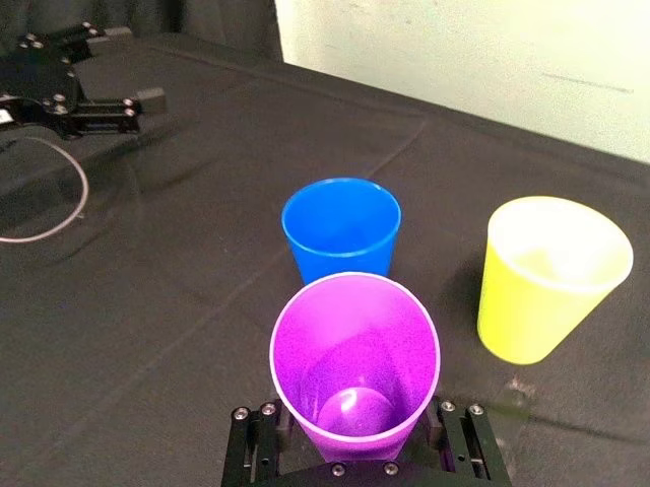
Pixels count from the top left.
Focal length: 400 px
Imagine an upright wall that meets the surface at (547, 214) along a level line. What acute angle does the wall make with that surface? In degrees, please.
About 16°.
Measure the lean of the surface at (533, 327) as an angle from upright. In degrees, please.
About 9°.
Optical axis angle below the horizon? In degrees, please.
About 45°.
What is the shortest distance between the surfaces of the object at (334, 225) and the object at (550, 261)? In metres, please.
About 0.043 m.
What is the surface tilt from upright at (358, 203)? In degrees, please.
About 8°.
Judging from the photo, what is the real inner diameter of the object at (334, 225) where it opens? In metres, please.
About 0.062 m.
